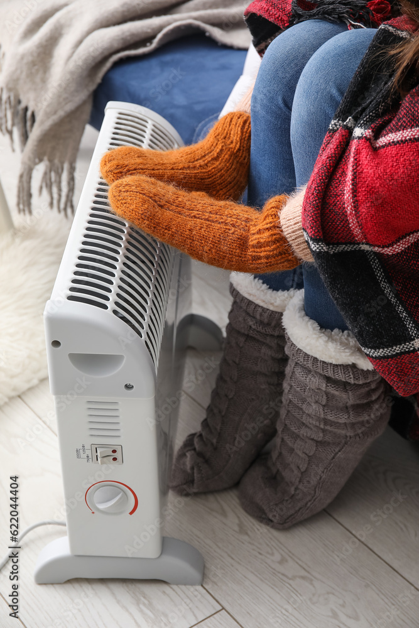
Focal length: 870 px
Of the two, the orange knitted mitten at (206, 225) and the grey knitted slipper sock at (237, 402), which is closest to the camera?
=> The orange knitted mitten.
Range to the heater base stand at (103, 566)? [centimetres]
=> 117 cm.
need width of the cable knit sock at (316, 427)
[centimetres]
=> 12 cm.
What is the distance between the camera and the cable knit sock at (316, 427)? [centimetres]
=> 115 cm.
